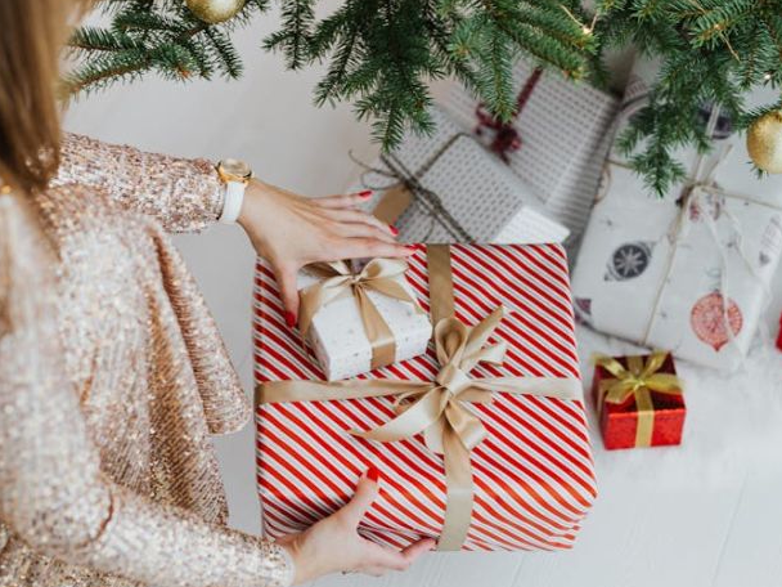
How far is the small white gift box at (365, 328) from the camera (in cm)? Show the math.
Endpoints: (298, 322), (431, 322)
Actual size ~ 14.4 cm
Apparent size = 431 - 298 = 133 px
Focal length ~ 1120 px
Depth = focal length * actual size / apparent size = 1120 * 14.4 / 133 = 121.3 cm
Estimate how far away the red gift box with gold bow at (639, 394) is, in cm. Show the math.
Endpoints: (638, 354), (638, 448)
Actual size ~ 12.5 cm
Apparent size = 448 - 354 = 94 px
Depth = focal length * actual size / apparent size = 1120 * 12.5 / 94 = 148.9 cm
